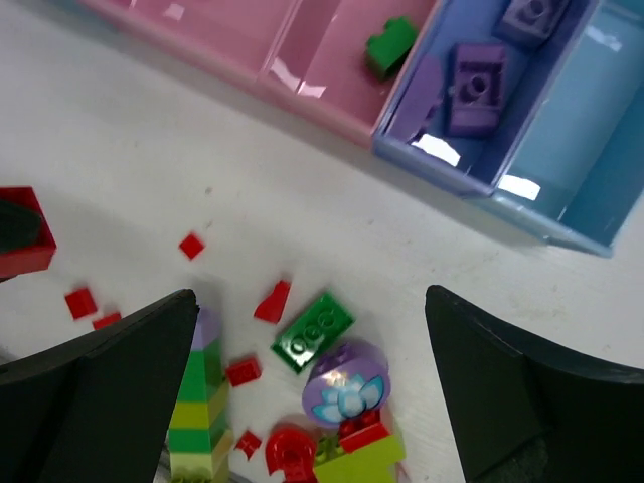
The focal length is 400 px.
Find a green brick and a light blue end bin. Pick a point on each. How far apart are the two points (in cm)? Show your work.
Green brick: pixel (313, 332), depth ≈ 30.7 cm
Light blue end bin: pixel (593, 162), depth ≈ 28.0 cm
Offset in the image plane ≈ 23.6 cm
Depth offset = 30.7 - 28.0 = 2.7 cm
Distance = √(offset in the image plane² + depth offset²) = √(23.6² + 2.7²) = 23.8 cm
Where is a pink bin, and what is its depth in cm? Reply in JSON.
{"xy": [332, 70], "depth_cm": 29.2}
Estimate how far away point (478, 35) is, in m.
0.28
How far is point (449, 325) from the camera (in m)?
0.12
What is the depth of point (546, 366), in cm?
7.2
